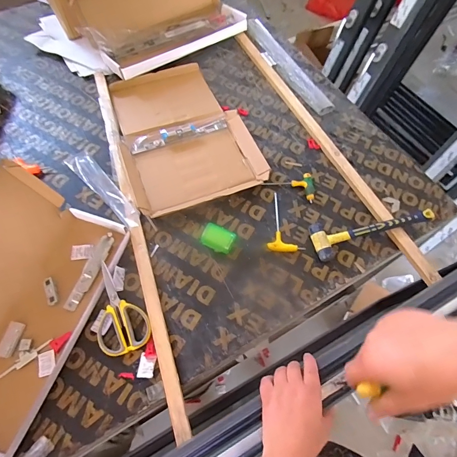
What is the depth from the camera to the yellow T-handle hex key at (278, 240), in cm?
68.1
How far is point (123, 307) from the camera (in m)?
0.567
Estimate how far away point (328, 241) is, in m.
0.644
